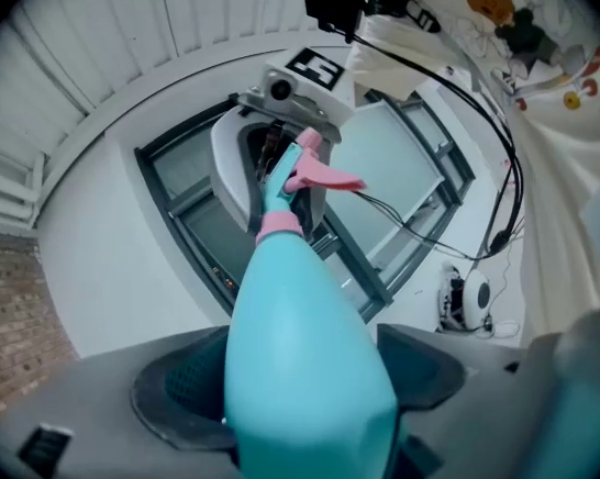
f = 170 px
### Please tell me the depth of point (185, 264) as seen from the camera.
35.0 inches

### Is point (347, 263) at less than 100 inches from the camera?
yes

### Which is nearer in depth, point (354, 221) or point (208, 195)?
point (208, 195)

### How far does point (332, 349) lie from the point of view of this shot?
2.4 inches

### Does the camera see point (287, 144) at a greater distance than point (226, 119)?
yes

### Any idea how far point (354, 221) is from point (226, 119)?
51.6 inches

